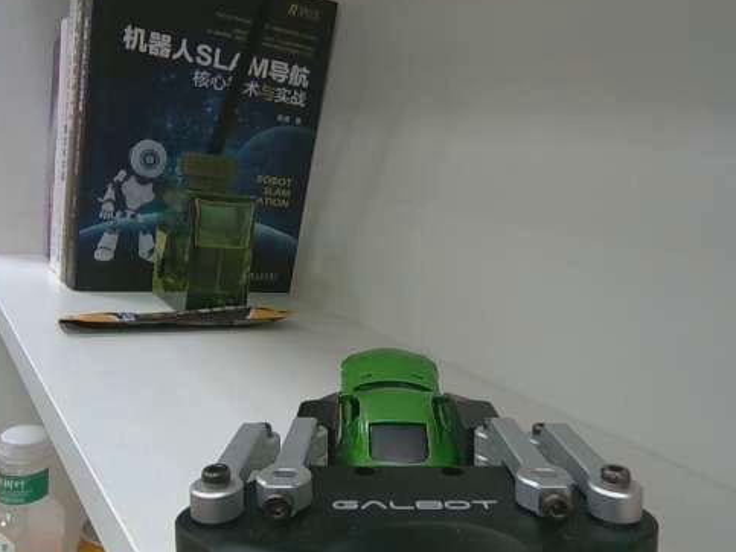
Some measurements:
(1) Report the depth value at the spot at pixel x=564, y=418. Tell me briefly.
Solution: Close to 32.6 cm.
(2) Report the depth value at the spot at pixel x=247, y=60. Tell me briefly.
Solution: Close to 41.6 cm.
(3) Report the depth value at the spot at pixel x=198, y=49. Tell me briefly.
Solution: Close to 46.6 cm.
